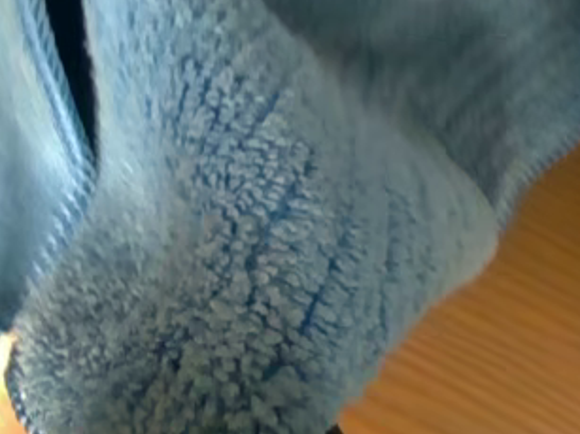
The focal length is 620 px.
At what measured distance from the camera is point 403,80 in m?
0.177

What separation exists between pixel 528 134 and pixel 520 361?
77 millimetres

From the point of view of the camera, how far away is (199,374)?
78mm

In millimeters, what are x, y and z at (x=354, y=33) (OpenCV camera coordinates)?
(18, -53, 174)

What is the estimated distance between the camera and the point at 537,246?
200mm

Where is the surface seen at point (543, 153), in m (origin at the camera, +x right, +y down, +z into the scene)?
(0.076, -0.019, 0.187)

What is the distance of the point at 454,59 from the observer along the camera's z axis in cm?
17.8

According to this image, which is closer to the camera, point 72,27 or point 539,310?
point 72,27

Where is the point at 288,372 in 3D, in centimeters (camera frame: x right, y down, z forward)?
(0.0, 2.0, 7.8)

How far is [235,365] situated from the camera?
7.8 centimetres

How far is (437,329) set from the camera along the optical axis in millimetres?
205

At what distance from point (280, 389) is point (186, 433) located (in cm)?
1.3

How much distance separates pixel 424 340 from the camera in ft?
0.674

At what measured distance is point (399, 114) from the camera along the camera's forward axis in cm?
17.6

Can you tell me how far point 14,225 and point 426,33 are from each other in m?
0.128

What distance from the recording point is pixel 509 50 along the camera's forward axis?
7.03 inches

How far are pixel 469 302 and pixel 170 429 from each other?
148 millimetres

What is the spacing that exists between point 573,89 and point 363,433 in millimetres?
128
